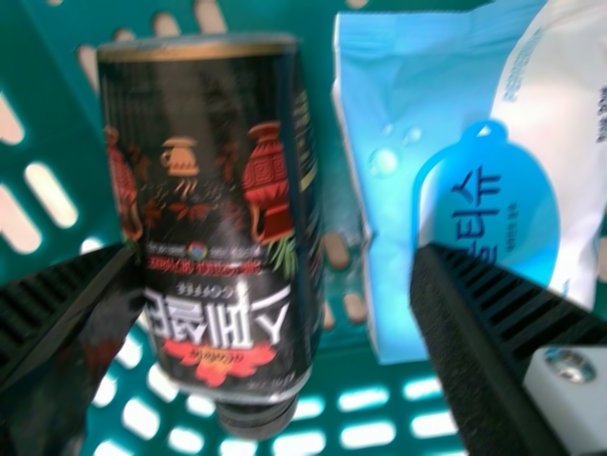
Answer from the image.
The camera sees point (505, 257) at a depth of 12 cm.
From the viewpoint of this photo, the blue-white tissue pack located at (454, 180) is 11 cm away.
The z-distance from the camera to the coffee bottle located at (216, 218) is 10 cm.
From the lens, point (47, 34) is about 14 cm away.
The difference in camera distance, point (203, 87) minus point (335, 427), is -9 cm.
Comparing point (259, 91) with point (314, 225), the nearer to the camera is point (259, 91).
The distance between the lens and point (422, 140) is 11 cm.
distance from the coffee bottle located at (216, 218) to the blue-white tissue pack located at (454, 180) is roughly 7 cm
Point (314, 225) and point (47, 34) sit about 13 cm from each other.
